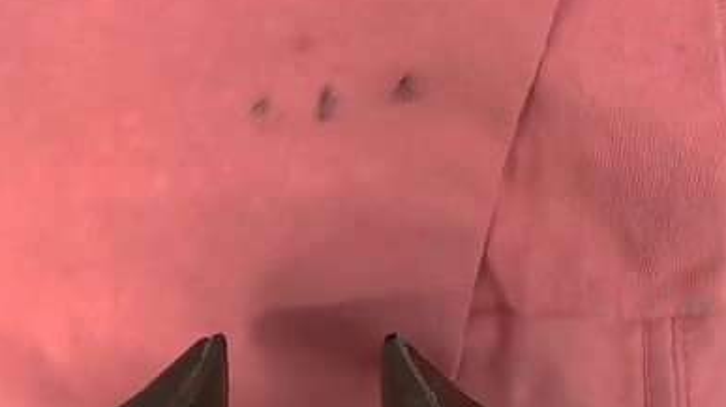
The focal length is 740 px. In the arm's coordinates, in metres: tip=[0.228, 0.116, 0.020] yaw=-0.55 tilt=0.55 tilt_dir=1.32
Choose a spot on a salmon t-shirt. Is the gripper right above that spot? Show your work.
Salmon t-shirt: pixel (75, 89)
Going straight down, the gripper lands at: (314, 329)
Error right in the picture: about -0.052 m
Error up in the picture: about 0.050 m
Picture right, in the arm's axes = (cos(yaw), sin(yaw)) = (cos(-0.55), sin(-0.55)) = (0.853, -0.523)
Picture up, in the arm's axes = (-sin(yaw), cos(yaw)) = (0.523, 0.853)
Move = error right * picture right + error up * picture up = -0.052 * (0.853, -0.523) + 0.050 * (0.523, 0.853) = (-0.018, 0.070) m
New position = tip + move = (0.228, 0.116) + (-0.018, 0.070) = (0.210, 0.186) m
Length of the move = sqrt((-0.018)^2 + 0.070^2) = 0.072 m
Lined up (within 0.02 m)? 0.072 >= 0.02, so no
